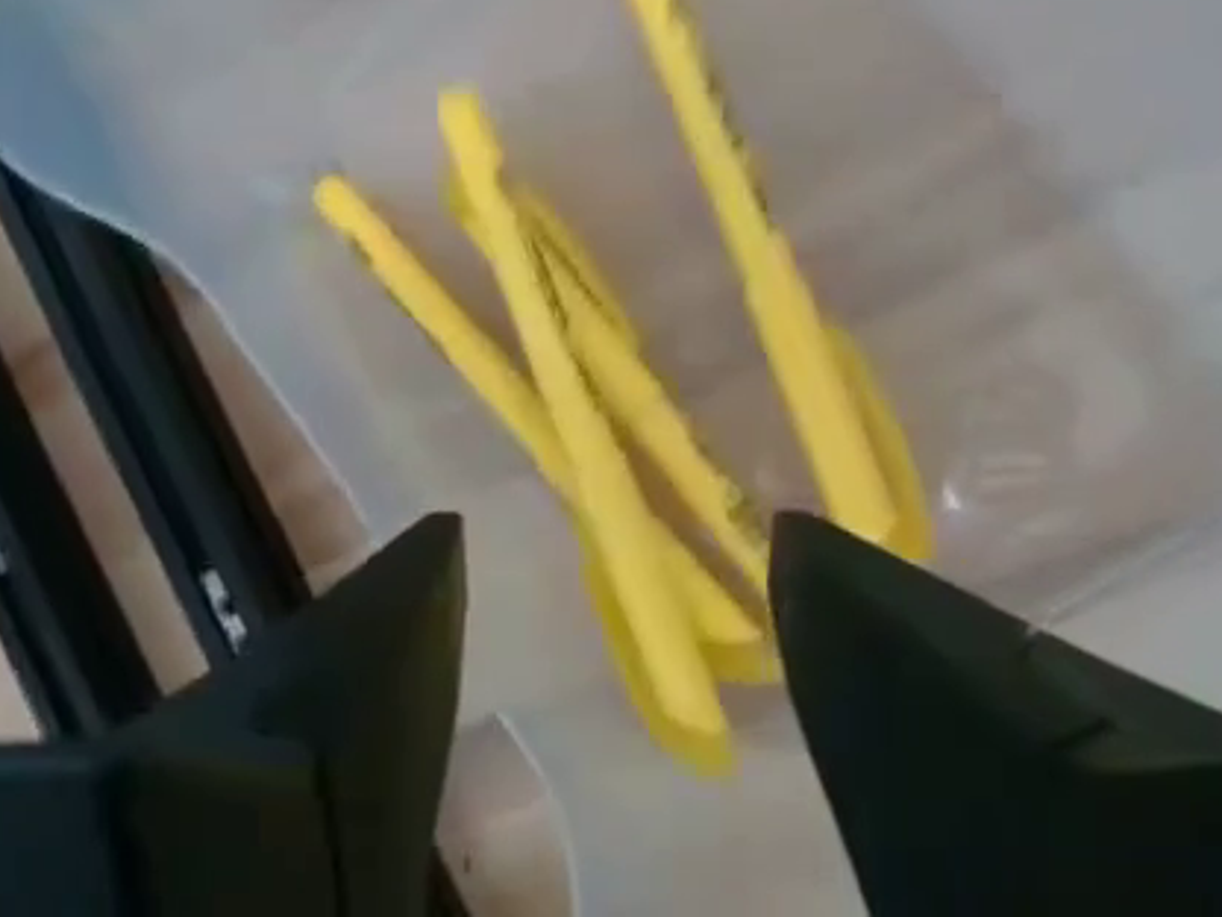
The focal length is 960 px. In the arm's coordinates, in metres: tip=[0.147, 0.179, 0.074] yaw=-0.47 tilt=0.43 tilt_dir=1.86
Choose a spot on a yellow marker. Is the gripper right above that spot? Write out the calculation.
Yellow marker: at (612, 509)
Going straight down, the gripper lands at: (712, 482)
Offset right in the image ≈ -0.016 m
Offset up in the image ≈ -0.004 m
Image right, in the arm's axes = (cos(yaw), sin(yaw)) = (cos(-0.47), sin(-0.47)) = (0.892, -0.453)
Image up, in the arm's axes = (-sin(yaw), cos(yaw)) = (0.453, 0.892)
Move = offset right × image right + offset up × image up = -0.016 × (0.892, -0.453) + (-0.004) × (0.453, 0.892) = (-0.016, 0.004) m
Goal = tip + move = (0.147, 0.179) + (-0.016, 0.004) = (0.131, 0.183) m
Length of the move = √((-0.016)² + 0.004²) = 0.016 m
Lined up (within 0.02 m)? 0.016 < 0.02, so yes
